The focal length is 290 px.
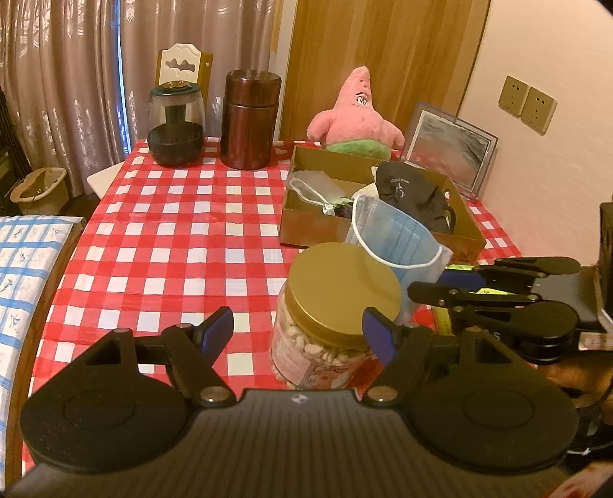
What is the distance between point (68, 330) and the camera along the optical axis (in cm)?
25.6

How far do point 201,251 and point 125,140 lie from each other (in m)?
1.461

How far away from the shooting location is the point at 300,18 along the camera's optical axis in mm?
486

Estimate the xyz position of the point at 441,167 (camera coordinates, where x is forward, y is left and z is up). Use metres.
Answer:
(0.619, -0.351, 0.182)

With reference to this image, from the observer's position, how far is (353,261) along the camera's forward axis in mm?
235

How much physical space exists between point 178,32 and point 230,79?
40.98 inches

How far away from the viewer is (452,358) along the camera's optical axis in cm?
8.0

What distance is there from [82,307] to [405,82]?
81.6cm

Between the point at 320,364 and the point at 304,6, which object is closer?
the point at 320,364

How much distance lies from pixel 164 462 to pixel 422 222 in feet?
1.404

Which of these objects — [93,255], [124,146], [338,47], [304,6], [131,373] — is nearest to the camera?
[131,373]

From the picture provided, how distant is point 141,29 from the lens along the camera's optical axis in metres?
0.980

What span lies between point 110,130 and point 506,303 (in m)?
1.787

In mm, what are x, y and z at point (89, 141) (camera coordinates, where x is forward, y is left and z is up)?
(1324, 1276, 615)

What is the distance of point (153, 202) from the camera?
17.81 inches

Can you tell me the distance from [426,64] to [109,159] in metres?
1.723

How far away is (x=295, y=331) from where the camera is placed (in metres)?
0.212

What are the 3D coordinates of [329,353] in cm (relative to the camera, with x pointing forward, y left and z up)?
(20.8, -2.4, -8.6)

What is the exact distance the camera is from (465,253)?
1.368ft

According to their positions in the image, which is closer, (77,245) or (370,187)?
(77,245)

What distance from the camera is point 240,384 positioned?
267 mm

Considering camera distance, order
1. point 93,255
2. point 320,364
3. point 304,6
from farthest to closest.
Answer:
point 304,6 > point 93,255 > point 320,364
